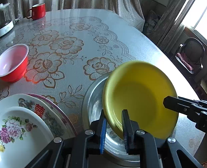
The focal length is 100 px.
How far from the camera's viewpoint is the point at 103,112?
106 millimetres

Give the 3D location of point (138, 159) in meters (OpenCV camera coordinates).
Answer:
(0.047, 0.107, 0.110)

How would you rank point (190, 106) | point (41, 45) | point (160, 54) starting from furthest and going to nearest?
point (160, 54)
point (41, 45)
point (190, 106)

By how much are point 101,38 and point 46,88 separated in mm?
267

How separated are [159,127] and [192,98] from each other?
30.4cm

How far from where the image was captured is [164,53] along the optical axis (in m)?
1.93

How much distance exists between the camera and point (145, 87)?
0.511 ft

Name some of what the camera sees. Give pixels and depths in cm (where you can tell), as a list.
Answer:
- steel bowl (94,95): 16.2 cm
- glass kettle (0,20)
- red mug (37,11)

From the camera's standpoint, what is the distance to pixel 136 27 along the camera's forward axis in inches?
66.50

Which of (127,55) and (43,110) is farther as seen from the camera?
(127,55)

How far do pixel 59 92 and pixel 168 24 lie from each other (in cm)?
234.0

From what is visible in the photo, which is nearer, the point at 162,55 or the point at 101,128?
the point at 101,128

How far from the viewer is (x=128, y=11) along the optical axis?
4.677ft

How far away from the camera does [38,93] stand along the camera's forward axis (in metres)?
0.19

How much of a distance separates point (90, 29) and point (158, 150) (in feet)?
1.47

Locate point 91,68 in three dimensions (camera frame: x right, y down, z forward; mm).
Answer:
(-32, -41, 263)

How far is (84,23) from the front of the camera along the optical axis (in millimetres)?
421

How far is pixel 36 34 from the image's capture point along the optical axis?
12.64 inches
